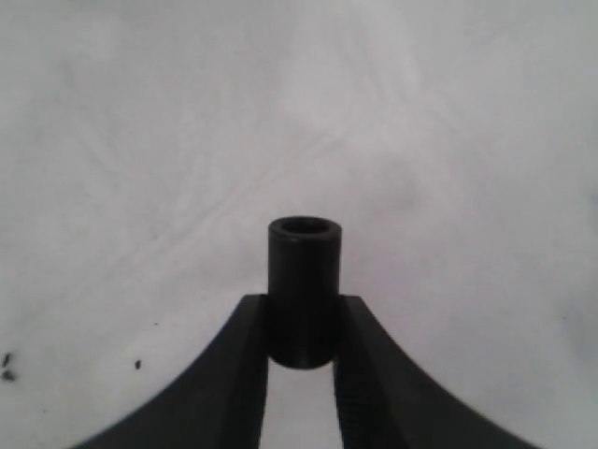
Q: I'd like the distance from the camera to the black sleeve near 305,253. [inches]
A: 4.3 inches
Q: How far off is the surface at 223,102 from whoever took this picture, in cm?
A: 18.4 centimeters
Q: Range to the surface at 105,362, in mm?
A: 169 millimeters
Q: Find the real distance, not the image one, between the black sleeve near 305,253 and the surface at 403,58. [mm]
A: 130 millimeters
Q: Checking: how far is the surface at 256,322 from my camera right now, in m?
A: 0.098 meters
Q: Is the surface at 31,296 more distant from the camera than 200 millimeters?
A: no
